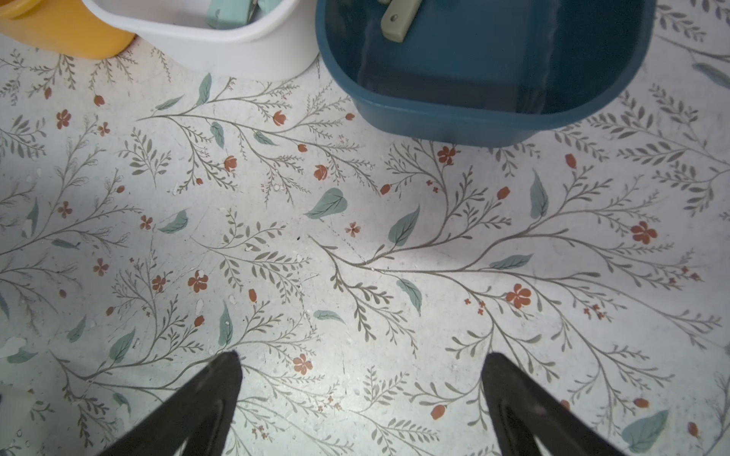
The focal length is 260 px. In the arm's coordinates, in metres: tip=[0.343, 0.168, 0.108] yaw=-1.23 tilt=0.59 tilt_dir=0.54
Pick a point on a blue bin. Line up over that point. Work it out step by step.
Blue bin: at (498, 70)
Spot straight below the gripper: (380, 312)
Error right in the image ≈ 0.087 m
Error up in the image ≈ 0.168 m
Image right, in the arm's axes = (cos(yaw), sin(yaw)) = (cos(-1.23), sin(-1.23)) = (0.334, -0.942)
Image up, in the arm's axes = (-sin(yaw), cos(yaw)) = (0.942, 0.334)
Move = error right * image right + error up * image up = 0.087 * (0.334, -0.942) + 0.168 * (0.942, 0.334) = (0.187, -0.026) m
New position = tip + move = (0.343, 0.168) + (0.187, -0.026) = (0.530, 0.142) m
Length of the move = sqrt(0.187^2 + (-0.026)^2) = 0.189 m
Already lined up (within 0.02 m)? 0.189 >= 0.02, so no
